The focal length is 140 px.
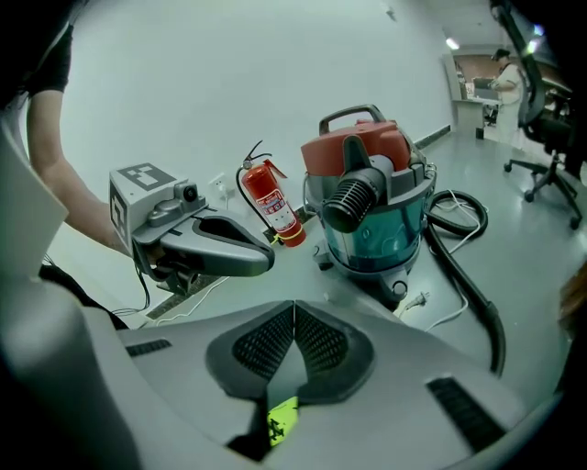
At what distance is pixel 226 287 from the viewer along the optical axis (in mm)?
692

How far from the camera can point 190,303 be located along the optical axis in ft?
2.345

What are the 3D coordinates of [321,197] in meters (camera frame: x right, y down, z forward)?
(0.058, -0.074, 0.271)

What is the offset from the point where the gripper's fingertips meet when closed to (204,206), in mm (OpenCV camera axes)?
(-104, -88, 47)

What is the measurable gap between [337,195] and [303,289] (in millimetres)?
439

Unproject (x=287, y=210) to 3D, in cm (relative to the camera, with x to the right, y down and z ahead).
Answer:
(-2.3, -10.4, 60.1)

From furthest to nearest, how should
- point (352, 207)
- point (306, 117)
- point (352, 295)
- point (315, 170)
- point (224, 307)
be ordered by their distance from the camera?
point (224, 307), point (306, 117), point (352, 295), point (315, 170), point (352, 207)

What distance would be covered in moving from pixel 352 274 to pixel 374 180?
31.2cm

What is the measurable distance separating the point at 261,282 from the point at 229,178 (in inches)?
19.62

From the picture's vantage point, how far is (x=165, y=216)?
103 millimetres

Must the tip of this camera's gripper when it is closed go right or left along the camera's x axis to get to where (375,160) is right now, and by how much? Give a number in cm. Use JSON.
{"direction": "right", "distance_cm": 12.6}

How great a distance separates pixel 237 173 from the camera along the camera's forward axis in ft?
1.695

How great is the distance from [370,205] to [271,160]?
18.86 inches

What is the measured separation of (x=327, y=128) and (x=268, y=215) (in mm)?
410

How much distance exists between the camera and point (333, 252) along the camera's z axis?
0.443 m

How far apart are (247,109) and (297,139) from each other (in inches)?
10.26

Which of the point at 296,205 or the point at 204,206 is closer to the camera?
the point at 204,206

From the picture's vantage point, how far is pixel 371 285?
39.7 centimetres

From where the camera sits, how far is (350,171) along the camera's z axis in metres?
0.171

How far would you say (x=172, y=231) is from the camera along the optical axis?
0.102 metres

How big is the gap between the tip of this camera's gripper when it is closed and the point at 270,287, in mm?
514

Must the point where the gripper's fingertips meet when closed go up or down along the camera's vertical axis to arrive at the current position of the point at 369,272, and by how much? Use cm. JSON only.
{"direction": "down", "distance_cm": 5.3}

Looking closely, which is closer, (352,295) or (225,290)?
(352,295)

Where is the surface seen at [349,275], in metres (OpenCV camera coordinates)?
(0.181, 0.132, 0.410)

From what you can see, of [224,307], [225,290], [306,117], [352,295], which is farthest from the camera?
[225,290]

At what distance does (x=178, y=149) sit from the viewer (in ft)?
1.397

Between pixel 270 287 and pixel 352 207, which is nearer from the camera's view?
pixel 352 207
